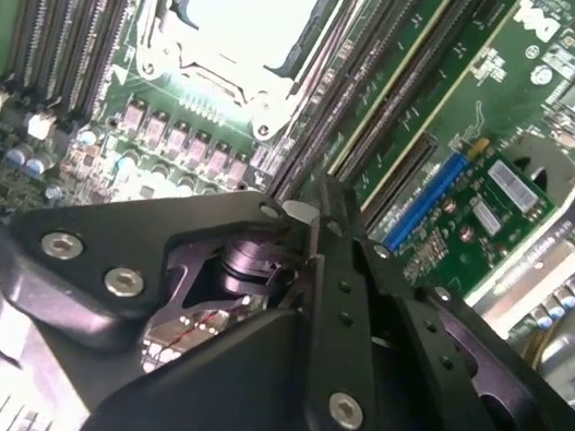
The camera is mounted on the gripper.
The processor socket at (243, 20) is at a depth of 17.1 centimeters.
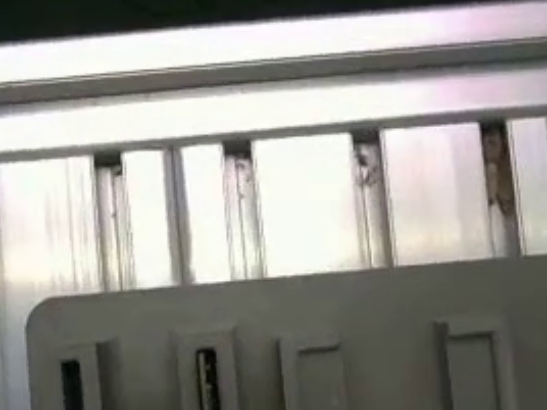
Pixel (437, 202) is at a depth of 25.5 centimeters.
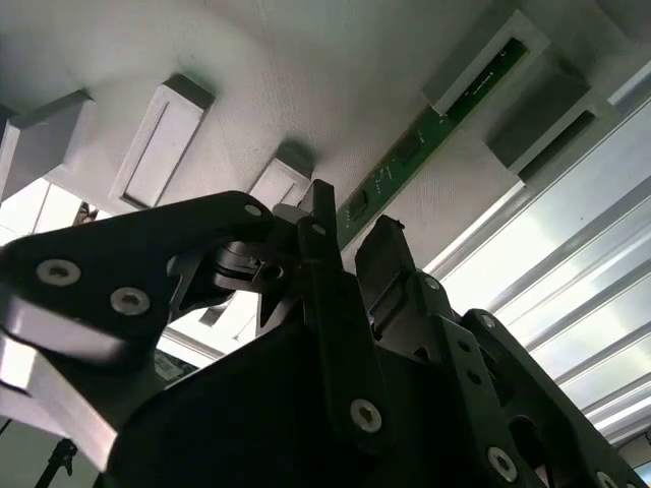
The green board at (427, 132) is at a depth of 14.4 centimeters.
